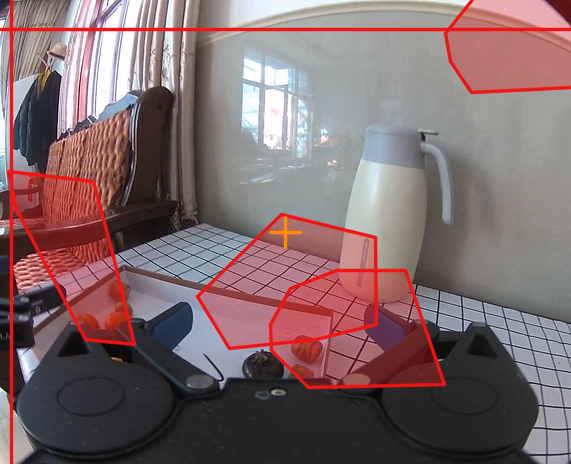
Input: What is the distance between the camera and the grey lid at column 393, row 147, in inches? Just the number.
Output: 13.1
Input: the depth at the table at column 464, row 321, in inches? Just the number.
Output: 13.4
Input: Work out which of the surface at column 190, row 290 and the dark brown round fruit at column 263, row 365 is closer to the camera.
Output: dark brown round fruit at column 263, row 365
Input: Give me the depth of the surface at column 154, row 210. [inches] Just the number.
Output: 26.0
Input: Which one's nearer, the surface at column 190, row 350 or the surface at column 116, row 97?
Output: surface at column 190, row 350
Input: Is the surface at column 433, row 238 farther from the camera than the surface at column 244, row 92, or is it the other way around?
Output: surface at column 244, row 92
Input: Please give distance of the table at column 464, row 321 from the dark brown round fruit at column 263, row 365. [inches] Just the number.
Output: 13.0
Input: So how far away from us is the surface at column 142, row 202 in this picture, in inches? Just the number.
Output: 25.8
